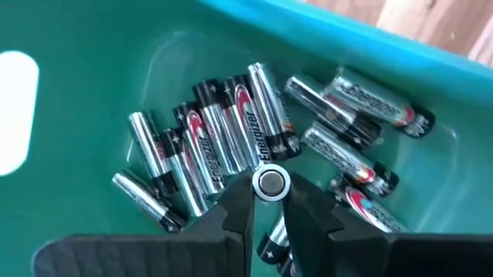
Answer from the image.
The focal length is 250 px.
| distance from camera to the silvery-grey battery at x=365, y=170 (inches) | 4.5 |
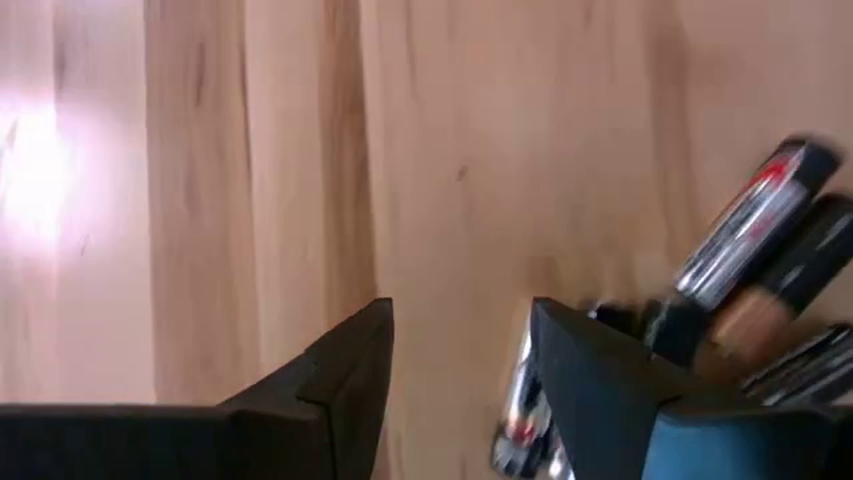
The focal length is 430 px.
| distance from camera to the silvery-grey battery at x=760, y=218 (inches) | 4.3 |
